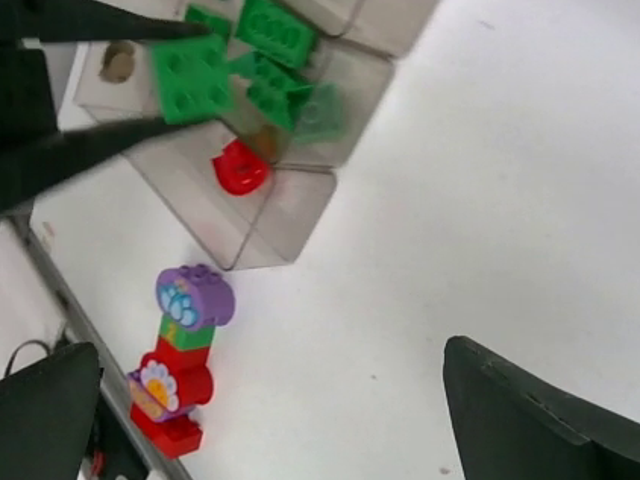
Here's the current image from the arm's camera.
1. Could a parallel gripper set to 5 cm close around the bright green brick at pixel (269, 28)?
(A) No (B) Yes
B
